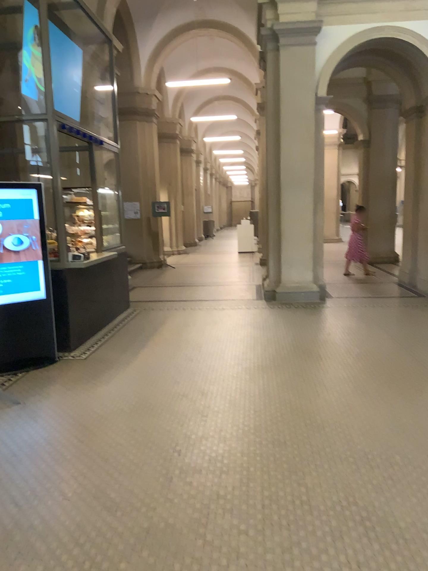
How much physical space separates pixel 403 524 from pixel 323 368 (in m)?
2.21

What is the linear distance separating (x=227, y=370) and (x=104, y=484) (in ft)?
6.51

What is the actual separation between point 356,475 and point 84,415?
199 centimetres

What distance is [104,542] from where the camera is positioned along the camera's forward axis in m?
2.18

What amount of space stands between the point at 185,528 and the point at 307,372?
2.32 metres

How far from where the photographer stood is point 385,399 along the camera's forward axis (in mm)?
3682

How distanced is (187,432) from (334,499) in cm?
113

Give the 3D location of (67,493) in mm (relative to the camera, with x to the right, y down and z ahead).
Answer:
(-801, 1131, 2572)

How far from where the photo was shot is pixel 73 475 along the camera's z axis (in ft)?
9.00

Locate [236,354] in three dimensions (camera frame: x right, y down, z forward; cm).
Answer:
(22, 73, 491)

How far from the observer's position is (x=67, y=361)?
4902 millimetres

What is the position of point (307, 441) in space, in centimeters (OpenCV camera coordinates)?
(60, 101, 305)

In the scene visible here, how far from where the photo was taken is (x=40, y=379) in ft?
14.4

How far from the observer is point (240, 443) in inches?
120

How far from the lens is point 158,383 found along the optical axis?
418 centimetres

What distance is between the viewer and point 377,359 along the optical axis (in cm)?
459

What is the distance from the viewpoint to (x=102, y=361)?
4840mm
